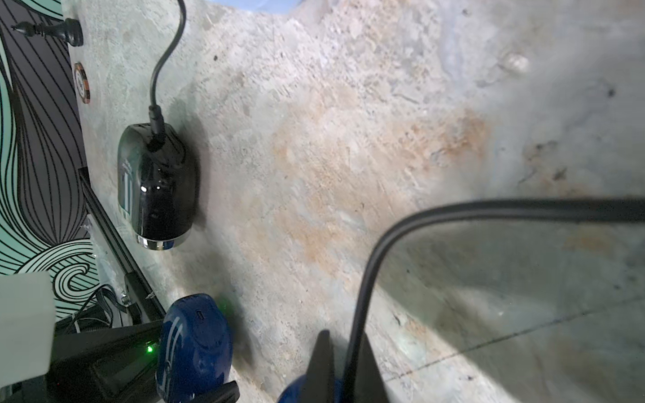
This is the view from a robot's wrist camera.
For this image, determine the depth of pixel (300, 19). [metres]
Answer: It's about 0.099 metres away.
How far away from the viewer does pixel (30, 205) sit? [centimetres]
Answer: It's about 43.9 centimetres away.
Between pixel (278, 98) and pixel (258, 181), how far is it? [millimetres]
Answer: Around 39 millimetres.
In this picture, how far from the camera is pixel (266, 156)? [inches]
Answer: 5.2 inches, roughly.
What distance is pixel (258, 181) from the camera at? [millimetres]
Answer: That's 141 millimetres.
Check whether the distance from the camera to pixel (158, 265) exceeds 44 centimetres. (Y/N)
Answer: N
